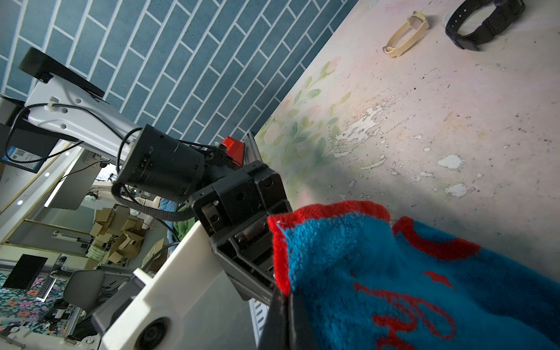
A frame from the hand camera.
Q1. What's the camera's distance to the point at (460,168) (centimeters)?
A1. Approximately 22.8 cm.

Q2. Find the distance between the point at (382,115) and the camera. (Unit: centimeters)
A2. Maybe 33.1 cm.

Q3. Work out how far the point at (449,273) is from the camera's viewpoint. (Unit: centimeters)
A3. It's roughly 18.7 cm from the lens.

Q4. how far is it the point at (382,115) to the point at (430,23)
(Unit: centimeters)
A4. The distance is about 17.3 cm.

Q5. At what distance from the camera does the point at (85,131) appear (centimeters)?
A5. Close to 25.1 cm.

Q6. Find the distance between the point at (136,25) and the camera. (Unit: centimeters)
A6. The depth is 47.0 cm.

Q7. From this vantage point, how far off is the point at (327,43) (centimeters)?
A7. 56.0 cm or so.

